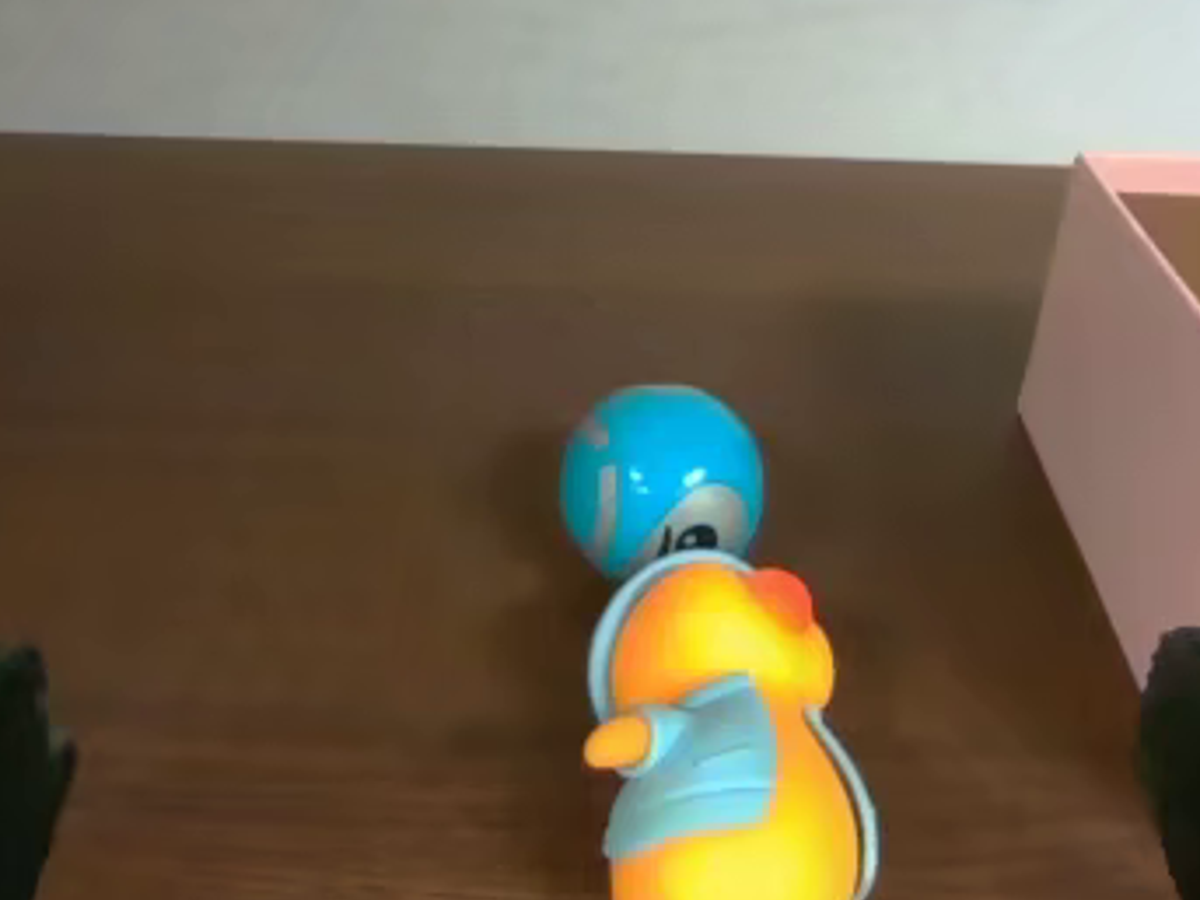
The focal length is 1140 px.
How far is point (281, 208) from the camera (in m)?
0.568
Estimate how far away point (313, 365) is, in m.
0.449
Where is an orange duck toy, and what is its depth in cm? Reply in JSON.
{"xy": [722, 747], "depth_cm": 23.4}
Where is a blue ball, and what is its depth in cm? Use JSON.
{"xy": [662, 474], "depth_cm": 31.3}
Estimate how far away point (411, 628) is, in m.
0.330
